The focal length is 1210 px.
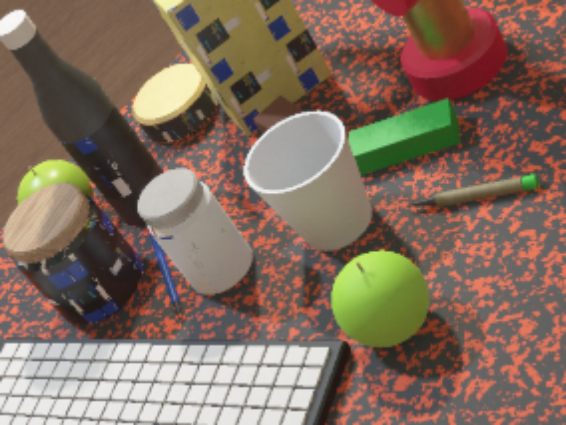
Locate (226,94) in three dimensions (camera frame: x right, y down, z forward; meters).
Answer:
(-0.053, -0.108, 1.125)

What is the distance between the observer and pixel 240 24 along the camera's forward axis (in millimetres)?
1096

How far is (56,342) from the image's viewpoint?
105.8cm

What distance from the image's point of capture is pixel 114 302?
105.9 centimetres

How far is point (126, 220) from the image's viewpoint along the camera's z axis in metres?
1.14

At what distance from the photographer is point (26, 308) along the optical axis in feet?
3.73

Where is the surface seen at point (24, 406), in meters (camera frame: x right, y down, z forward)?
(-0.221, 0.165, 1.015)

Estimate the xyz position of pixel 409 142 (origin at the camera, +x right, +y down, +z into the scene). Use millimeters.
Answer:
(105, -58, 1020)

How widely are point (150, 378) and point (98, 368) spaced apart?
0.198 ft

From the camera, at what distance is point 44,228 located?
102.2cm

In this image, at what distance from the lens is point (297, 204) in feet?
3.12

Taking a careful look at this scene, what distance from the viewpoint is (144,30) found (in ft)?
9.14

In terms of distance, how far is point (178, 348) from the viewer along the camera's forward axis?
97.8 cm
